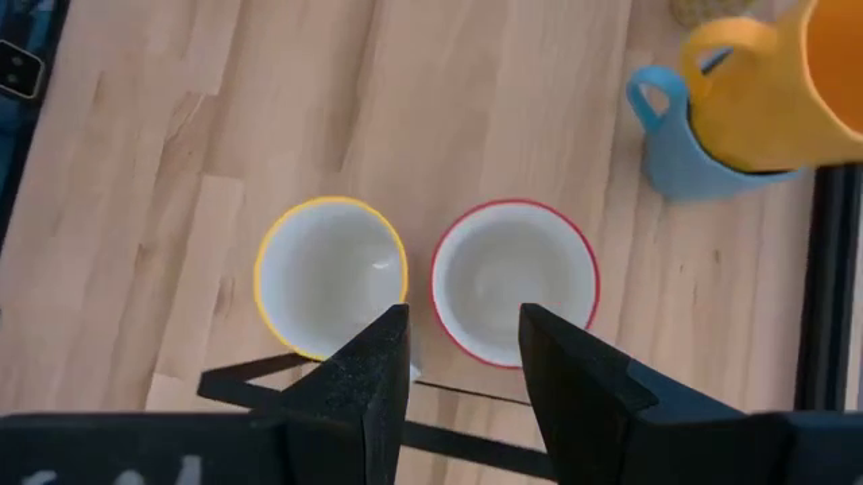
(1) If the gripper were to line up with the orange mug at [777, 100], would it shift left or right?
Solution: Right.
(2) From the jaws, how far left or right is the yellow-rimmed patterned mug at [331, 264] (millimetres)?
Solution: Left: 76 millimetres.
(3) Distance of the red-rimmed white mug at [492, 268] from the lens (millimetres)?
Solution: 333 millimetres.
